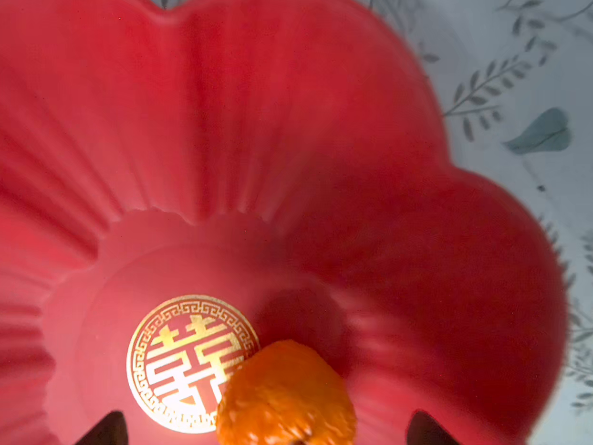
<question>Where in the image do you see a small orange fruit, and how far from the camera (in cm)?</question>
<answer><286, 419>, 11 cm</answer>
